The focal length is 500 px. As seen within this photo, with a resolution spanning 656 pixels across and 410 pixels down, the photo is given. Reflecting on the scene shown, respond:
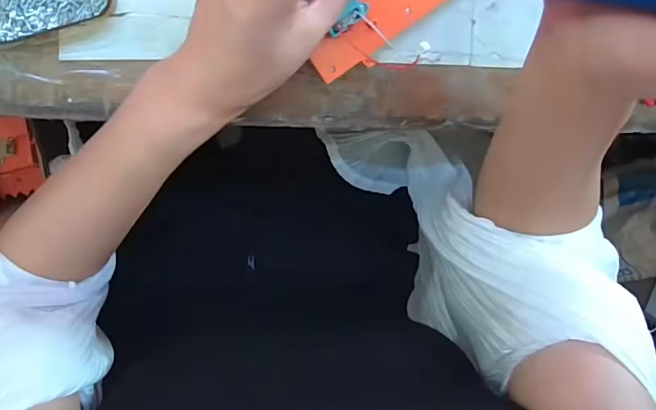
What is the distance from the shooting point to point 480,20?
322mm

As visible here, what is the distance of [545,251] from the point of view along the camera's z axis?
0.268 m

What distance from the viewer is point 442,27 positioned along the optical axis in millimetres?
318

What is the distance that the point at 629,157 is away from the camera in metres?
0.932

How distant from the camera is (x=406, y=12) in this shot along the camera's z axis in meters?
0.288

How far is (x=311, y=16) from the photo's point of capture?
8.70 inches

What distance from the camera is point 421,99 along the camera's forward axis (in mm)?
333
